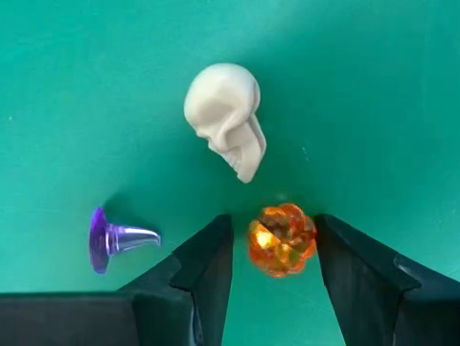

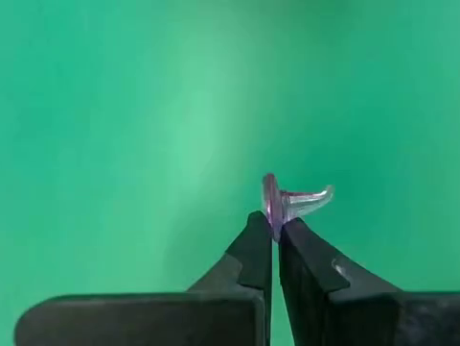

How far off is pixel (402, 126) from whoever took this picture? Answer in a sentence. It's 13.7 centimeters away.
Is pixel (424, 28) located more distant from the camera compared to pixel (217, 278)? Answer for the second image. yes
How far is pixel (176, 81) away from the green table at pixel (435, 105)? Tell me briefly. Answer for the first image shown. Close to 7.9 centimeters.
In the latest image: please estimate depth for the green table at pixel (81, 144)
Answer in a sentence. That's 14.2 centimeters.
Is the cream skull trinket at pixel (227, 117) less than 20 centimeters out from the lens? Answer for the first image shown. yes
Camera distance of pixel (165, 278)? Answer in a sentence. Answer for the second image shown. That's 14.0 centimeters.
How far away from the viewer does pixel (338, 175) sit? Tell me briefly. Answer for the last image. Somewhere near 13.8 centimeters.
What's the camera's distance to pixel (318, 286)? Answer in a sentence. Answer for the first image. It's about 11.3 centimeters away.
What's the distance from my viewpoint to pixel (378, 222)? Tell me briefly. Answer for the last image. Roughly 13.7 centimeters.
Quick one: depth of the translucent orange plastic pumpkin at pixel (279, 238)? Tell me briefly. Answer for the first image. Depth: 10.0 centimeters.
